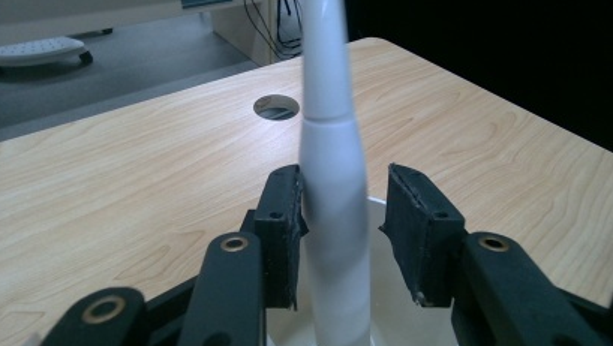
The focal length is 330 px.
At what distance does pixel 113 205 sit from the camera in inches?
9.64

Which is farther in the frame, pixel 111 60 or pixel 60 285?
pixel 111 60

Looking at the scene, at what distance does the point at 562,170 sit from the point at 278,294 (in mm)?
348

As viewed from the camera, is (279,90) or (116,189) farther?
(279,90)

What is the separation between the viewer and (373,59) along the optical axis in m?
0.460

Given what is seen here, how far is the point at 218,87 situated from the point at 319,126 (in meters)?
0.313

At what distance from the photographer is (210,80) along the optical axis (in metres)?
1.533

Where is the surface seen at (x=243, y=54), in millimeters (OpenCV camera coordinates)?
(-337, -635, 1739)

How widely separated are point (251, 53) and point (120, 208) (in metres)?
1.602

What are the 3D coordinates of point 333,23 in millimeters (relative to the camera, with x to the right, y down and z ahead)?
(7, -40, 86)

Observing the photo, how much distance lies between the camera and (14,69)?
4.846ft

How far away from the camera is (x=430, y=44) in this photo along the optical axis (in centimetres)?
81.3

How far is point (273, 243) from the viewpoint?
0.073m

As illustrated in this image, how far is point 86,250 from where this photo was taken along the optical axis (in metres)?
0.217

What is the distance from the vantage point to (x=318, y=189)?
0.094 meters

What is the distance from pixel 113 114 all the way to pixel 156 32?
1860 mm

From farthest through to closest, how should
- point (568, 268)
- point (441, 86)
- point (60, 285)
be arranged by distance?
point (441, 86) > point (568, 268) > point (60, 285)

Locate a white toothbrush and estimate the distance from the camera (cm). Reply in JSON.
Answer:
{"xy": [333, 189], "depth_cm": 9.3}
